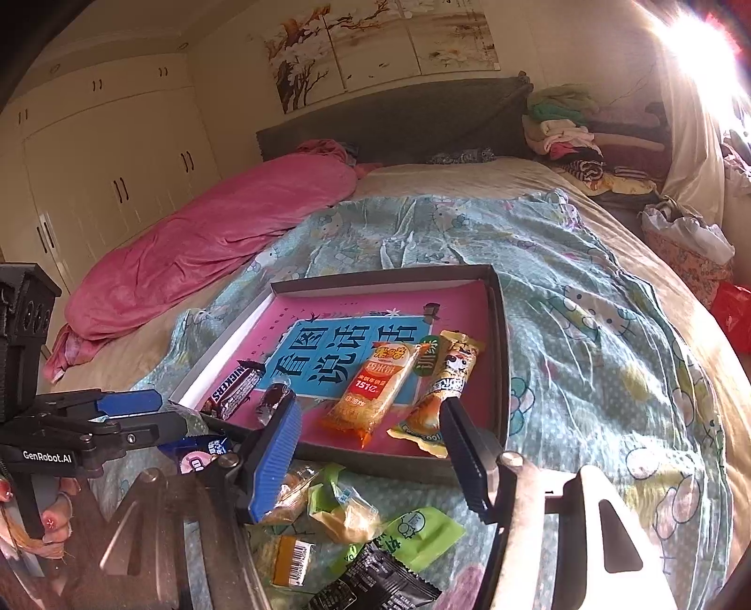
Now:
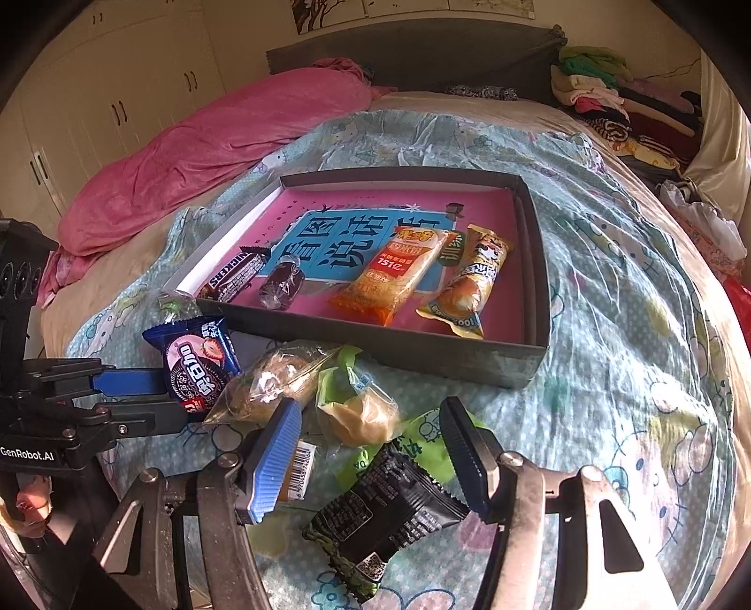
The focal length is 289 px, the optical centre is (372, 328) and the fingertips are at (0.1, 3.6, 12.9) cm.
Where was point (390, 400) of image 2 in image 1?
[370, 507]
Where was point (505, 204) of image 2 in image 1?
[479, 297]
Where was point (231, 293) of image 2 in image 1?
[232, 408]
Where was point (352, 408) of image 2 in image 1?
[337, 517]
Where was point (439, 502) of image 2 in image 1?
[413, 587]
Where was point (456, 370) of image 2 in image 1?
[429, 477]
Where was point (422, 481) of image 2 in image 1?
[399, 571]
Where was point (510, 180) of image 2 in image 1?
[482, 271]
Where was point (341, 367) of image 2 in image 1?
[326, 484]
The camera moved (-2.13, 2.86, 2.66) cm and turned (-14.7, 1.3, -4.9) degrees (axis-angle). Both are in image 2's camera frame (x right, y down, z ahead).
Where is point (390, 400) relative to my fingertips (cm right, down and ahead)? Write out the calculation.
Match in image 1: (370, 507)
Lens distortion: large, but it has little effect on this depth
Without the rotation = (370, 507) rotated by (14.7, -1.3, 4.9) degrees = (353, 416)
Shift in x = 353 − 390 = -37 px
Pixels from centre = 353 − 372 = -19 px
Depth = (focal length × move right − pixels from centre × move ahead) ÷ shift = (289 × (-2.13) − (-19) × 2.66) ÷ (-37) = (-615.57 − (-50.54)) ÷ (-37) = -565.03 ÷ (-37) = 15.3 cm
Right of the camera = (x − centre x) × depth ÷ focal length = (390 − 372) × 15.3 ÷ 289 = 1.0 cm
Down from the camera = (y − centre y) × depth ÷ focal length = (400 − 328) × 15.3 ÷ 289 = 3.8 cm
From the fingertips = (right, down, depth) − fingertips = (1.0, 3.8, 15.3) − (0.1, 3.6, 12.9) = (0.9, 0.2, 2.4) cm
Between the fingers? no
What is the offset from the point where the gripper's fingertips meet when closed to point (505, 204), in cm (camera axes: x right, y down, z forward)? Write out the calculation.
Match in image 1: (479, 297)
Lens distortion: too large to triangulate
Depth ≈ 24.3 cm
Right of the camera ≈ 13.1 cm
Down from the camera ≈ -12.2 cm
From the fingertips = (right, down, depth) − fingertips = (13.1, -12.2, 24.3) − (0.1, 3.6, 12.9) = (13.0, -15.8, 11.4) cm
Between the fingers? no
